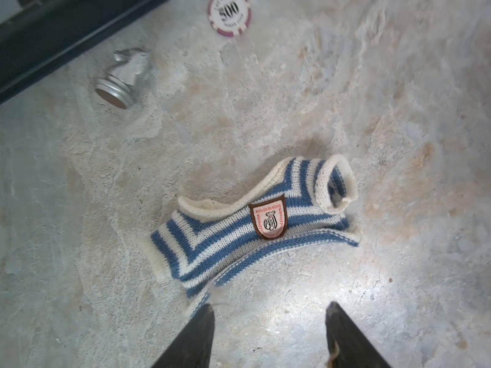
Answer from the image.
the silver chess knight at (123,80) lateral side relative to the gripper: left
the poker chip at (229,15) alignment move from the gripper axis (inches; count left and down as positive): [1.4, -5.6]
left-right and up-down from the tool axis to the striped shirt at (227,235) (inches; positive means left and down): [1.4, 1.0]
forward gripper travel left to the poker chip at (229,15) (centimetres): 18.3
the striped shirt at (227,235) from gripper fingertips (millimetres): 102
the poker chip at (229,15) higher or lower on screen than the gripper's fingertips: higher
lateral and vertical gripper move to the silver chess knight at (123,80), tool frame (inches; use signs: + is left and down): [4.8, -3.6]
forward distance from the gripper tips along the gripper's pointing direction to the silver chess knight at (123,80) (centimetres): 14.0
